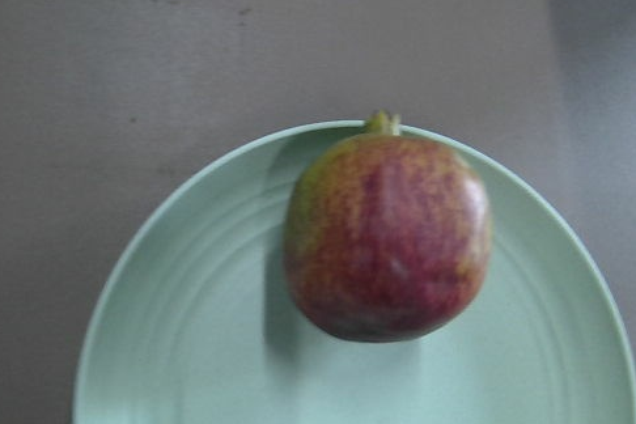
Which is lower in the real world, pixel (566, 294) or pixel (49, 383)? pixel (49, 383)
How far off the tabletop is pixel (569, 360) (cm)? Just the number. 1.6
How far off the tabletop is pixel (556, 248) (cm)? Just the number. 2.5
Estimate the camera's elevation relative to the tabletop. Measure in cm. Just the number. 24.9
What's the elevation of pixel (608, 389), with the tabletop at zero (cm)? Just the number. 2.4
